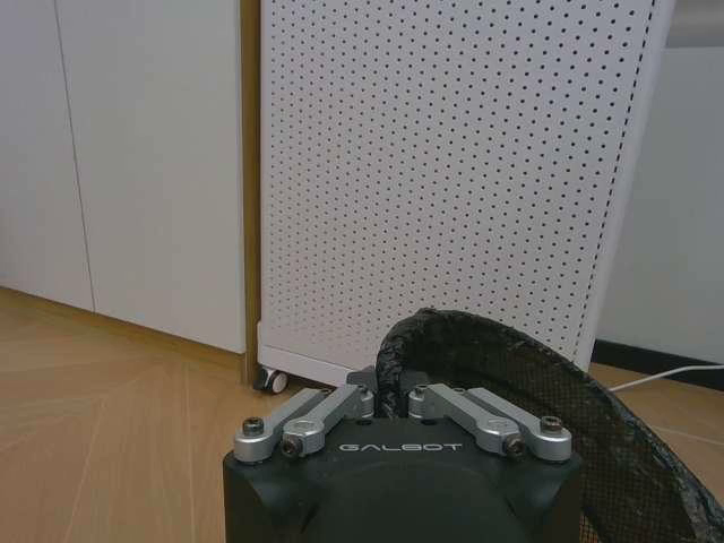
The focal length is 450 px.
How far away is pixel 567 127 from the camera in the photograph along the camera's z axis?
55.4 cm

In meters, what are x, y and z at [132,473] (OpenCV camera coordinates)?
(-0.334, 0.284, 0.642)

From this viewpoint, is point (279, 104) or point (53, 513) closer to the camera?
point (53, 513)

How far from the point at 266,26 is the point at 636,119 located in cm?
53.4

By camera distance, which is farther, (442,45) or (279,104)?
(279,104)

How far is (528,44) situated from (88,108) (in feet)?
2.56

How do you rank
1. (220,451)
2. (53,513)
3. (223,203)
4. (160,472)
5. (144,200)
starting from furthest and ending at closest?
(144,200)
(223,203)
(220,451)
(160,472)
(53,513)

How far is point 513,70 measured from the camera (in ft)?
1.84

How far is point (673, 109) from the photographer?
2.939ft

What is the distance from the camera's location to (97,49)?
31.22 inches

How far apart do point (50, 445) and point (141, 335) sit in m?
0.34

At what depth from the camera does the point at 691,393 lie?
3.179 ft

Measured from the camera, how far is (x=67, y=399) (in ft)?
2.62

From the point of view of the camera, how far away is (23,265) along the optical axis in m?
1.04

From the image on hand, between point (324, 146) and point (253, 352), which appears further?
point (253, 352)

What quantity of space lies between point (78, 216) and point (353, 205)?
2.039 feet

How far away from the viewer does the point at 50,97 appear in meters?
0.86

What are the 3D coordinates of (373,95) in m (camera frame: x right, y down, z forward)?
(0.015, -0.262, 0.640)

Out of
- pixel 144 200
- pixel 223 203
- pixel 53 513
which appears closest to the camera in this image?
pixel 53 513

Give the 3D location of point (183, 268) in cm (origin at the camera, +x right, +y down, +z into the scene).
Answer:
(-34.3, -1.7, 85.1)

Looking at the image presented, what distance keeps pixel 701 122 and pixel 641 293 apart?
0.37 metres

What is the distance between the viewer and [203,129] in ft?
2.47

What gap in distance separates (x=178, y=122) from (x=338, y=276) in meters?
0.39
